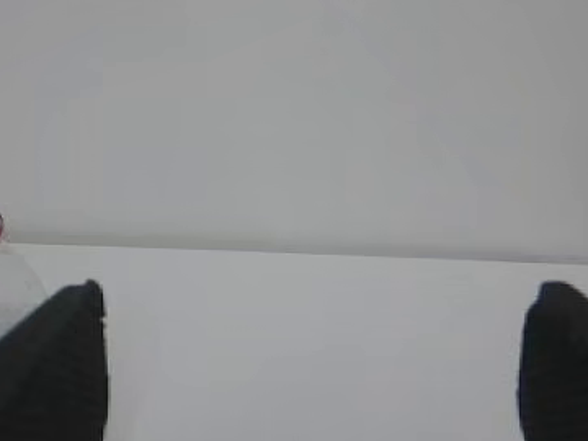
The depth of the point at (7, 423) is 3 inches.
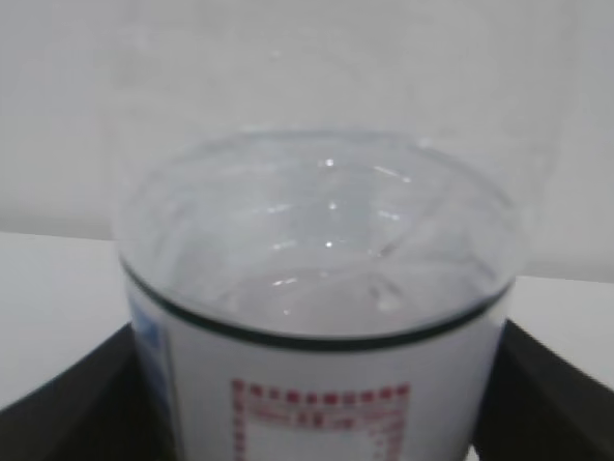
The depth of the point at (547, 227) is 11 inches.
